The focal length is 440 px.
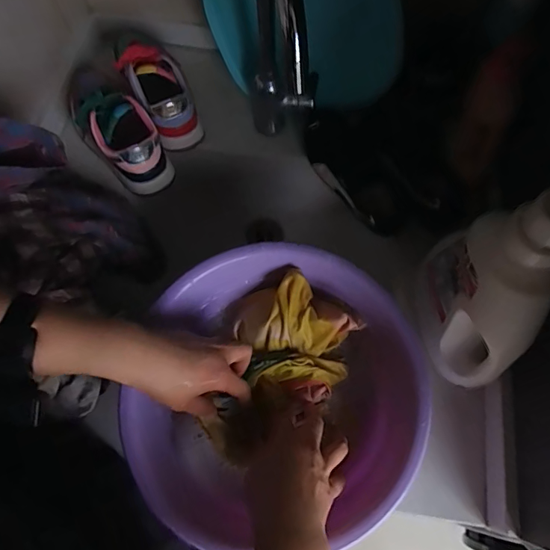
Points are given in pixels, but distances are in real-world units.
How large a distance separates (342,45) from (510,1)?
229 mm

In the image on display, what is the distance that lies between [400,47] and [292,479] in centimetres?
59.3

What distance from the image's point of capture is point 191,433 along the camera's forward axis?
0.519 meters

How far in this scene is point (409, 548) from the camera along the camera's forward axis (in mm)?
1166

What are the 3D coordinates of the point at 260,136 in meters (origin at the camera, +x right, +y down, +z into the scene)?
(-0.024, -0.231, 0.728)

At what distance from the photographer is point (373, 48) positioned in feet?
2.065

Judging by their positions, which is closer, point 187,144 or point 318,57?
point 318,57

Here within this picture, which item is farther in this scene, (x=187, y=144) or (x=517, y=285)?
(x=187, y=144)

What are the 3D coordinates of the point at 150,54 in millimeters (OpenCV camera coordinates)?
(-183, -327, 650)

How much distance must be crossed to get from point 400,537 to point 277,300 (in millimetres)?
978

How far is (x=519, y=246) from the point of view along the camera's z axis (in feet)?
1.258

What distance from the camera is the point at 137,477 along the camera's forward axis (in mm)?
461

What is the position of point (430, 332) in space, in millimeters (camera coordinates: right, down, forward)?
(200, 74, 563)

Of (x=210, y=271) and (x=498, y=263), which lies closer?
(x=498, y=263)

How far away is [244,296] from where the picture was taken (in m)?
0.581

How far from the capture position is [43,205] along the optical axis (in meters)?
0.529

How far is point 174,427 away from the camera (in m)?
0.511

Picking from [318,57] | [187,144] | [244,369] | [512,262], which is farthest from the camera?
[187,144]

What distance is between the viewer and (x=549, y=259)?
37.7cm

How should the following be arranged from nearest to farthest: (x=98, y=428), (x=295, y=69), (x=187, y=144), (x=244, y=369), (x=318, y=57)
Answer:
(x=295, y=69)
(x=244, y=369)
(x=98, y=428)
(x=318, y=57)
(x=187, y=144)

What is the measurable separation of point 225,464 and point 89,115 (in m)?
0.492

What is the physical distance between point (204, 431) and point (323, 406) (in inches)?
5.60

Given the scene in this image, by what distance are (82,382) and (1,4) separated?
0.539m
